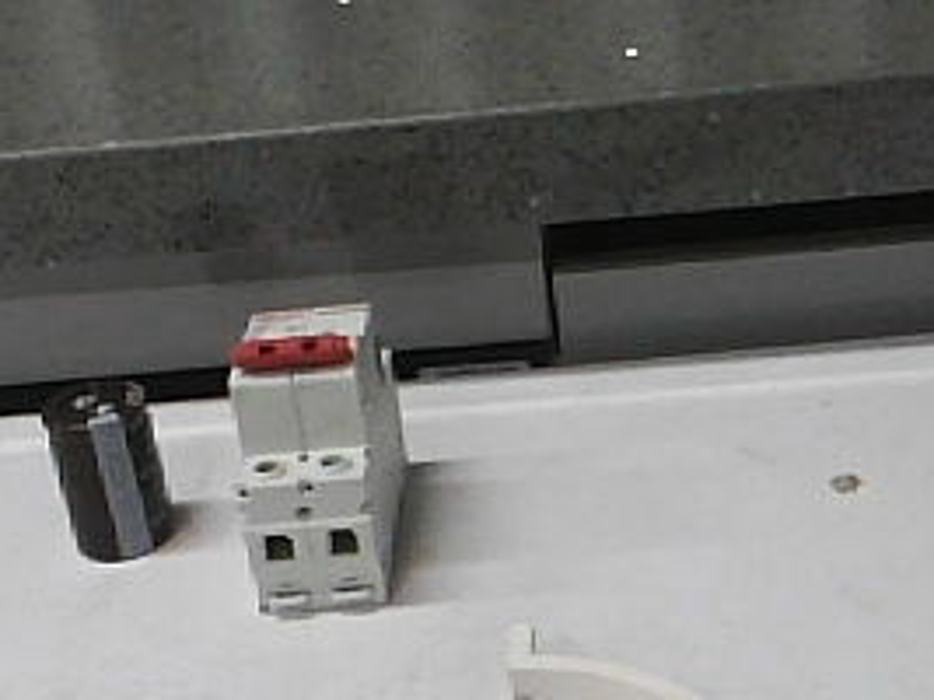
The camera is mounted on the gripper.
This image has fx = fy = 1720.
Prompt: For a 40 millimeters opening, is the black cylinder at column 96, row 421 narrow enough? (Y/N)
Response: Y

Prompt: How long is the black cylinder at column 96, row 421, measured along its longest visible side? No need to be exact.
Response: It measures roughly 5 centimeters.

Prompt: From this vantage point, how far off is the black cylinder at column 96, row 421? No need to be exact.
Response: Maybe 49 centimeters.

